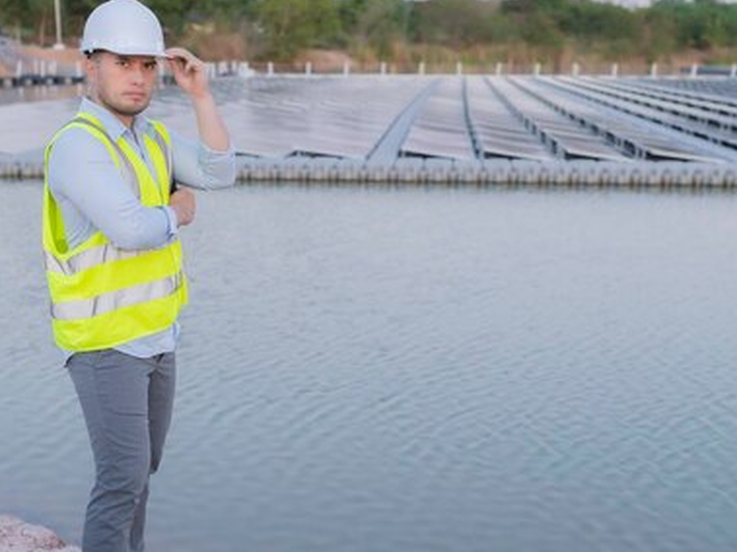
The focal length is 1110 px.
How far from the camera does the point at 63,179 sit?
112 inches

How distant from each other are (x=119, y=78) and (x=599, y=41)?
73949 mm

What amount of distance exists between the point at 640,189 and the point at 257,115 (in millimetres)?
13899

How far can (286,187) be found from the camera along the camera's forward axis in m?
15.8

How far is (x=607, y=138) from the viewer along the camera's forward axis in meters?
22.5

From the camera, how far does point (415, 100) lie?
35.6 meters

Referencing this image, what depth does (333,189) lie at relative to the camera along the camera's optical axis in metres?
15.7

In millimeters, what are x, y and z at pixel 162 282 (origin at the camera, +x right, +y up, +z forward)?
(-564, -19, 3027)

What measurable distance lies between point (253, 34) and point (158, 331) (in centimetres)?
6558

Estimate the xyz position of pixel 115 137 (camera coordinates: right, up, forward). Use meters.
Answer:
(-0.67, 0.37, 2.95)

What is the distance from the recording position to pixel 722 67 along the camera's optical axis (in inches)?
2566

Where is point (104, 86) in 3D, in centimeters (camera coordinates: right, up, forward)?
(-70, 50, 295)

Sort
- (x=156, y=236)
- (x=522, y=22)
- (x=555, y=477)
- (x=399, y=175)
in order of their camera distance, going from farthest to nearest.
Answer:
(x=522, y=22), (x=399, y=175), (x=555, y=477), (x=156, y=236)

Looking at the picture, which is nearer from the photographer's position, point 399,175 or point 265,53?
point 399,175

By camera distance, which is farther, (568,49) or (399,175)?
(568,49)

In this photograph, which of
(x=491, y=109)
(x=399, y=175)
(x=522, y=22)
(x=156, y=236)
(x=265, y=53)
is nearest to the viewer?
(x=156, y=236)

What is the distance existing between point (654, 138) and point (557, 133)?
6.60 ft

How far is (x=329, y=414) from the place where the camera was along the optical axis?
20.7 feet

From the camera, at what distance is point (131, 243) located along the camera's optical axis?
2.81 meters

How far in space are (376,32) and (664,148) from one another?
5673 centimetres

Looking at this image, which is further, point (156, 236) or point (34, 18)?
point (34, 18)

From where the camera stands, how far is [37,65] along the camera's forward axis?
53351mm

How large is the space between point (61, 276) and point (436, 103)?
30622mm
